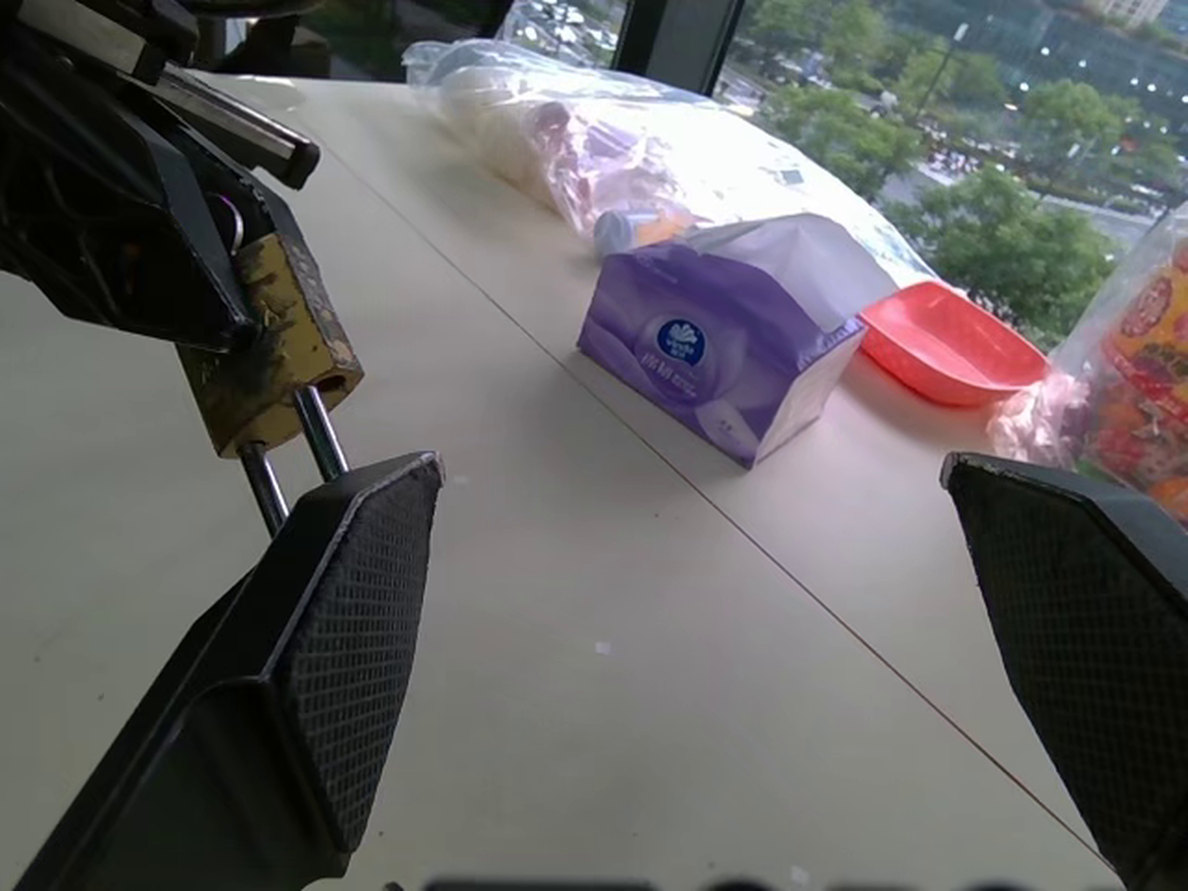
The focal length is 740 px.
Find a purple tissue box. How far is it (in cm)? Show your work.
Pixel: (723, 342)
Edge pixels: (663, 408), (792, 214)
Size in the image = √((792 - 663)² + (408 - 214)²) = 233 px
Real size ≈ 10.6 cm
Distance from the camera = focal length · real size / size in the image = 740 · 10.6 / 233 = 33.7 cm
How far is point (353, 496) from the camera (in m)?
0.08
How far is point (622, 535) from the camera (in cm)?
30.2
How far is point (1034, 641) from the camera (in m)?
0.08
